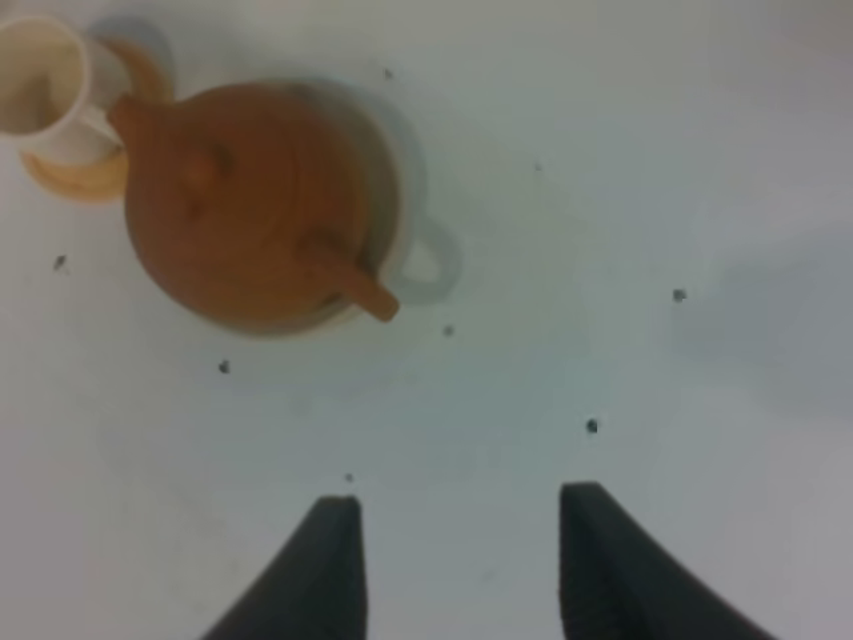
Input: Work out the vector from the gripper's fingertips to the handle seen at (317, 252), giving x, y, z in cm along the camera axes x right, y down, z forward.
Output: [-4.1, -5.4, 16.0]
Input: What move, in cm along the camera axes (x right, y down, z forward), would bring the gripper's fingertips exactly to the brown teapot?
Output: [-6.3, -7.1, 15.4]
